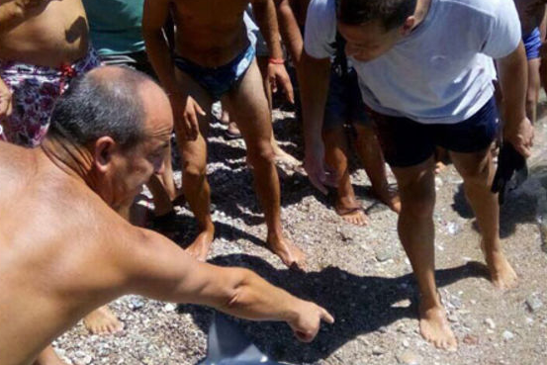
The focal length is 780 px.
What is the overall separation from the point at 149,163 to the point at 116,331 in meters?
1.47

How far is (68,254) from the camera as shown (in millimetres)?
1875

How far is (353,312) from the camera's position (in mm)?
3680

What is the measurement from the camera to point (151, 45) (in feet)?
11.9

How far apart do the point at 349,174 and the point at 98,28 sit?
1.67 meters

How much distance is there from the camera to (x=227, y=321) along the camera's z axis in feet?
9.52

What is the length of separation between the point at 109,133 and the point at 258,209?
248 centimetres

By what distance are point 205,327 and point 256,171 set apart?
83 centimetres

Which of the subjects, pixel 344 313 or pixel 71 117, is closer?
pixel 71 117

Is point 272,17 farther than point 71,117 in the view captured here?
Yes

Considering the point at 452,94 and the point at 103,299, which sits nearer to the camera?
the point at 103,299

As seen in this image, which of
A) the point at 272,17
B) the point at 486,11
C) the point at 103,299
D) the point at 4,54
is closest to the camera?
the point at 103,299

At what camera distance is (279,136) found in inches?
204

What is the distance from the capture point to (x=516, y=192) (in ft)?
15.6

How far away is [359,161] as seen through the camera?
5015 millimetres

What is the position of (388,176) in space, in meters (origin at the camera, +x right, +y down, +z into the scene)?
(0.72, -0.04, 4.93)

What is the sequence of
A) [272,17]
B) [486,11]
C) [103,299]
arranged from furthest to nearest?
[272,17] > [486,11] > [103,299]

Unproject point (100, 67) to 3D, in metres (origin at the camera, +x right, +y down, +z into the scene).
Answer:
(-0.48, -0.32, 2.19)

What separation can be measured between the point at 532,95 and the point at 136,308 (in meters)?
2.75

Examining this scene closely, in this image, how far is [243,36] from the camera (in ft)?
12.6

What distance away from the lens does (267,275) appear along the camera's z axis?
3.87m

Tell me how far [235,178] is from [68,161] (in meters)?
2.70

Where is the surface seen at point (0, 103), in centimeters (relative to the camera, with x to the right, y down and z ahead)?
(-104, -30, 302)
